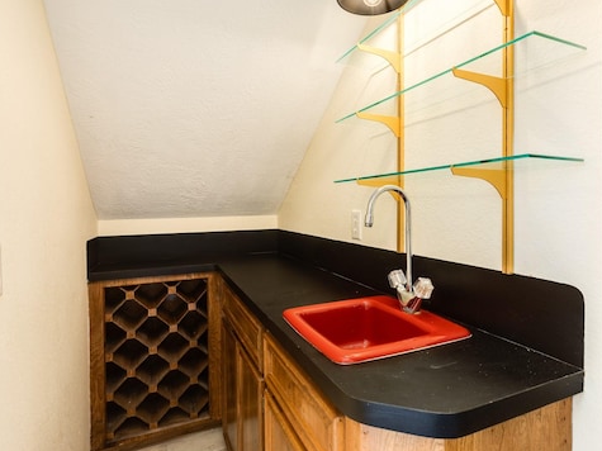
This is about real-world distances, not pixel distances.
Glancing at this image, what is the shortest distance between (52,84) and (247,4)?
0.78 meters

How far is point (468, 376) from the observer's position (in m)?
0.79

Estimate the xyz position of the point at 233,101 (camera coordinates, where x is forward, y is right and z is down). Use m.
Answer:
(1.79, -0.32, -0.60)

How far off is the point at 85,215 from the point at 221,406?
1.24 meters

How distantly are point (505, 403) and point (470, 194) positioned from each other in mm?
581

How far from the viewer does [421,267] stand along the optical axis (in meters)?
1.25

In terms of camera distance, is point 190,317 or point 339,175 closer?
point 339,175

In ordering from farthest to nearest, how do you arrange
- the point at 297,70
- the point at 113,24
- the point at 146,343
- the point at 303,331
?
the point at 146,343 > the point at 297,70 > the point at 113,24 > the point at 303,331

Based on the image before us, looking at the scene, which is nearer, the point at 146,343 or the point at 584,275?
the point at 584,275

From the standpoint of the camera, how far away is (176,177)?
6.97 ft

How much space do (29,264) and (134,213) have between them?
125 cm

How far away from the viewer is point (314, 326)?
1.25 meters

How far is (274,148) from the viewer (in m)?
2.11

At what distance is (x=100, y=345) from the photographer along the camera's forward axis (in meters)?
2.01

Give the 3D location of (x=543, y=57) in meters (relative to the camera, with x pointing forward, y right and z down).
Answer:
(0.85, 0.59, -0.41)

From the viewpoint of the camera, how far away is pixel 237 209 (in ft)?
8.18

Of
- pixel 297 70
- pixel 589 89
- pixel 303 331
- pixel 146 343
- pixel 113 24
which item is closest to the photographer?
pixel 589 89

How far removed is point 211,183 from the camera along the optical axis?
2.22 metres

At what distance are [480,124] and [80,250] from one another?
176 centimetres

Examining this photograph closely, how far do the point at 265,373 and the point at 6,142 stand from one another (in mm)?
962

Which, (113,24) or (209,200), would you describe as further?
(209,200)

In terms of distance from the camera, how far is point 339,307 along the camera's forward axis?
1313 millimetres

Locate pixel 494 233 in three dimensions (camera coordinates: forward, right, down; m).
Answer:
(1.00, 0.54, 0.02)
